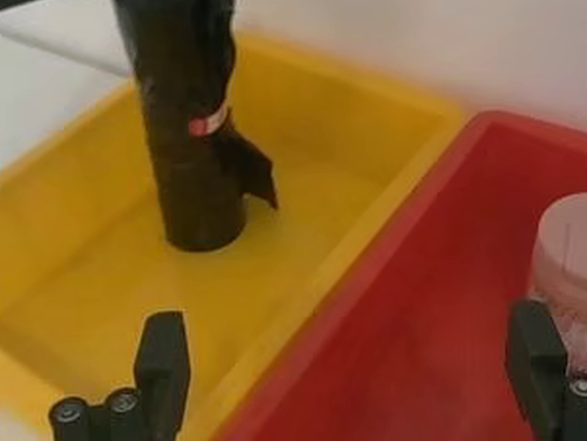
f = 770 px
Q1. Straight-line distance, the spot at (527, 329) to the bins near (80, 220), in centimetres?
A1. 31.8 cm.

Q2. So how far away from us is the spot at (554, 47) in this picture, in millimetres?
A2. 384 mm.

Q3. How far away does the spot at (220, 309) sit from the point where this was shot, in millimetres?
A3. 404 mm.

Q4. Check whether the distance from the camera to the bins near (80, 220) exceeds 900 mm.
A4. No.

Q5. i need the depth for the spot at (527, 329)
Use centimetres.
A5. 16.5 cm.

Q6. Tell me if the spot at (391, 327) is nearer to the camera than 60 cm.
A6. Yes.

